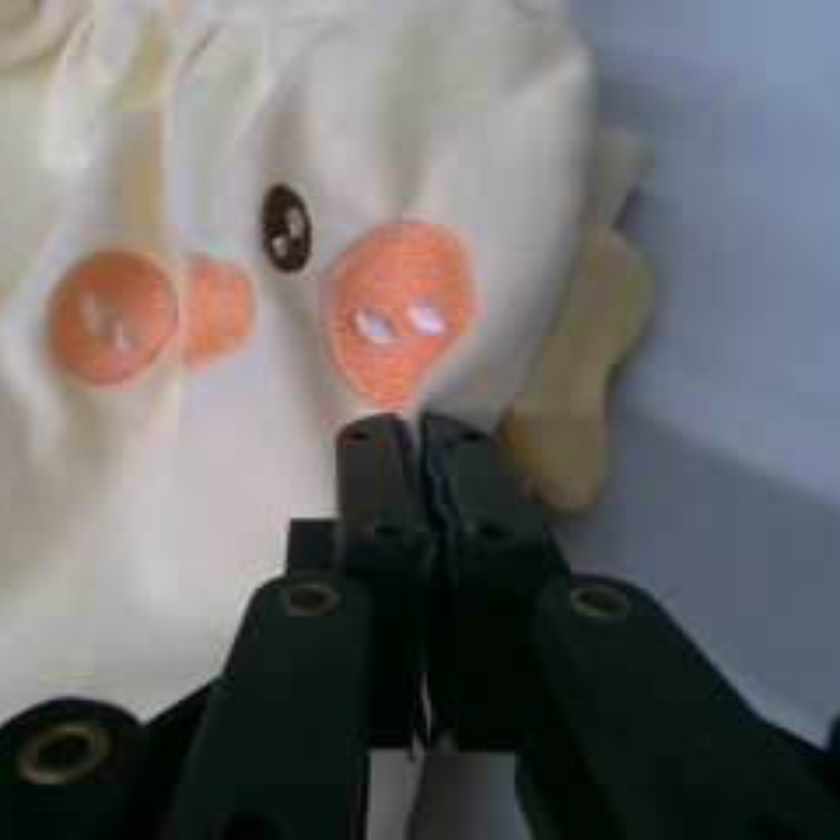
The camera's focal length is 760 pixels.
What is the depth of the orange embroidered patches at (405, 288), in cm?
12.5
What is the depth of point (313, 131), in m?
0.14
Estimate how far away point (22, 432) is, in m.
0.17
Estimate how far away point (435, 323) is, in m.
0.12
